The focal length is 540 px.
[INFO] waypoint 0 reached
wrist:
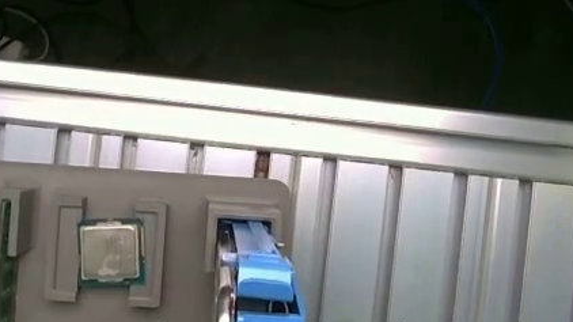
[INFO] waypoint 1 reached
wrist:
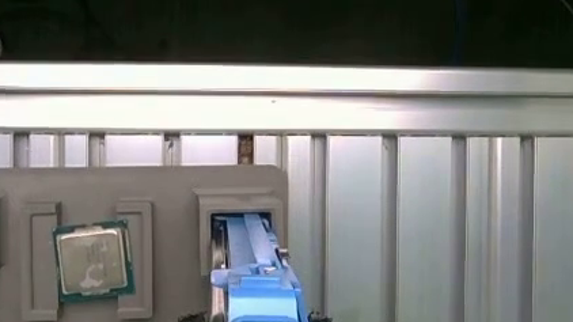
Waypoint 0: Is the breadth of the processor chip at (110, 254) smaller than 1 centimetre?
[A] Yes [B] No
[B] No
